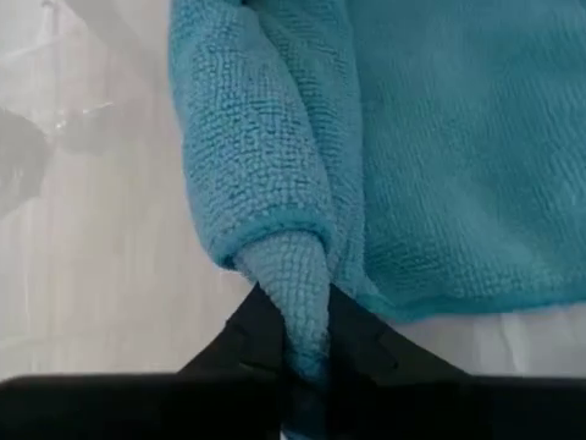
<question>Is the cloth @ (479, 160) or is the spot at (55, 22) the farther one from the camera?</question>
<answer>the spot at (55, 22)</answer>
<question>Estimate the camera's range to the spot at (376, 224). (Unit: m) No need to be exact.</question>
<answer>0.13 m</answer>
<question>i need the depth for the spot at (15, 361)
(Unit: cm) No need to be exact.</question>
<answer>16 cm</answer>
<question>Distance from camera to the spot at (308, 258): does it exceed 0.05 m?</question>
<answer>yes</answer>
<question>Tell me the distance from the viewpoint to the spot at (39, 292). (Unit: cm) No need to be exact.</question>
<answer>17 cm</answer>
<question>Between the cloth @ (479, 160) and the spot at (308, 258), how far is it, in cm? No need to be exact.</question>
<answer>8 cm</answer>
